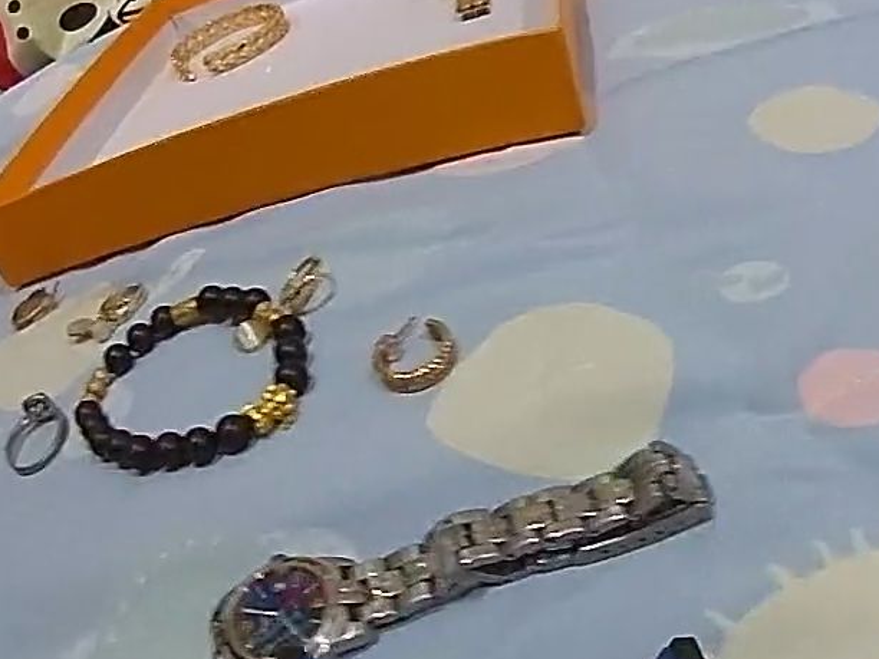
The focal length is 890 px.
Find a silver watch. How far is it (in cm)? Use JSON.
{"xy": [325, 603], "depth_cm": 15.0}
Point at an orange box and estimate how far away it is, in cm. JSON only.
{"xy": [374, 85], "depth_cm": 22.0}
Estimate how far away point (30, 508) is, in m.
0.199
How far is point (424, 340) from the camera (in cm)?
19.1
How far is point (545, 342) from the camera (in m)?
0.180
